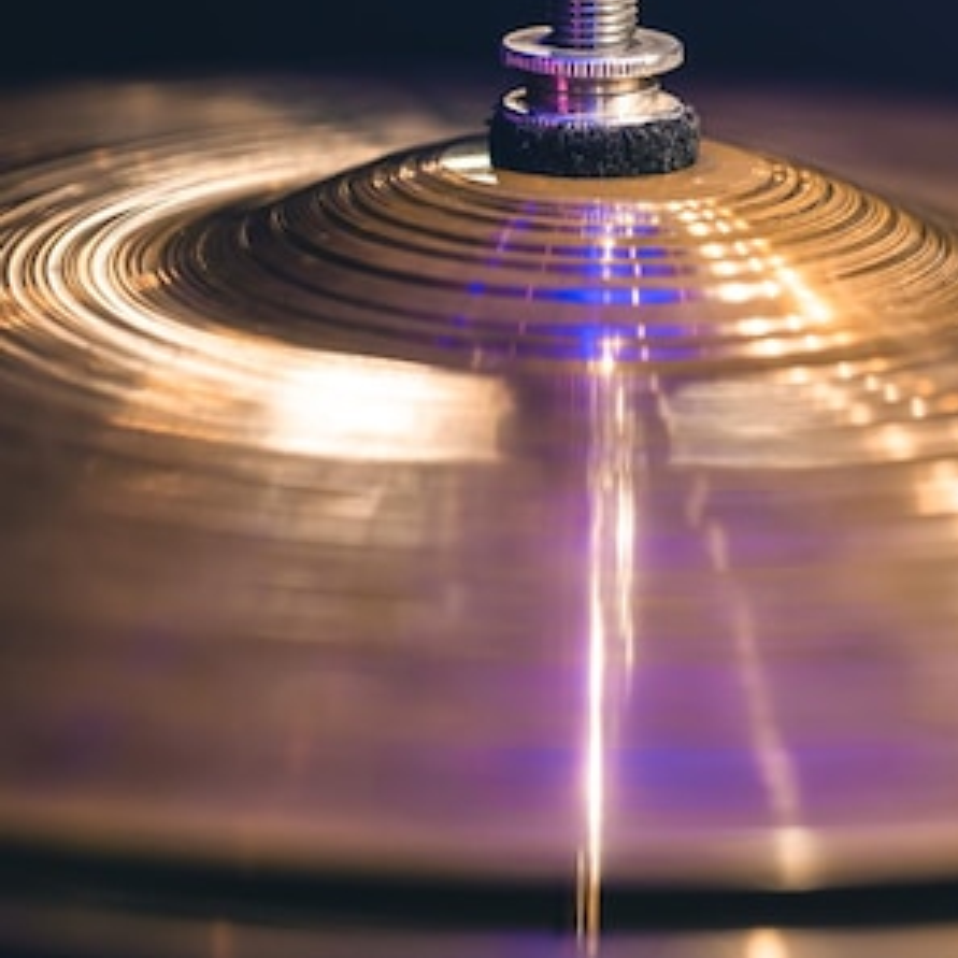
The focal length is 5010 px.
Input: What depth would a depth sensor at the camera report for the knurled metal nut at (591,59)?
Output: 64.8 centimetres
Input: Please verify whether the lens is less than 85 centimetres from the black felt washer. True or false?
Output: true
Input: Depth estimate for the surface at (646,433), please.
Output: 57.0 centimetres
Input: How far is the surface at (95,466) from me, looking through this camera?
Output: 55.5 centimetres
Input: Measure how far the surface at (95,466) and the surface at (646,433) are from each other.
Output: 6.2 centimetres
